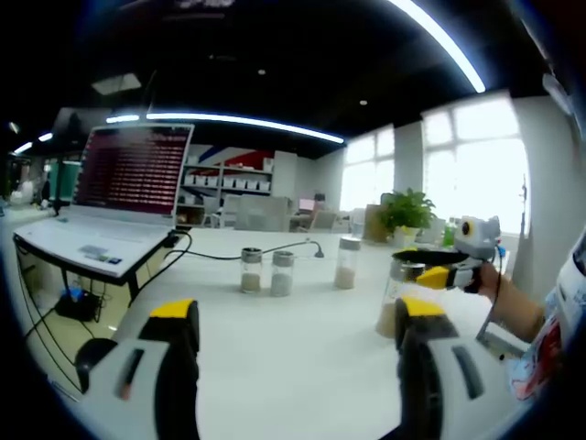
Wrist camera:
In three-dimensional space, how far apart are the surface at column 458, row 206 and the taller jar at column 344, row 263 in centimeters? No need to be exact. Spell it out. two hundred forty-eight centimetres
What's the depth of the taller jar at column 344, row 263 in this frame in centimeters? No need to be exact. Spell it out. forty-four centimetres
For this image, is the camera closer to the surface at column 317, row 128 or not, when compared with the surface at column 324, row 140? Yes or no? yes
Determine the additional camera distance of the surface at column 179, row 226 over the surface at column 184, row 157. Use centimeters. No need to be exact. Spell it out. three hundred eighty-seven centimetres
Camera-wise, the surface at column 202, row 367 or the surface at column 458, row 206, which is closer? the surface at column 202, row 367
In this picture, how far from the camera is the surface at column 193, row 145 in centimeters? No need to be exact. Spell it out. four hundred sixty-seven centimetres
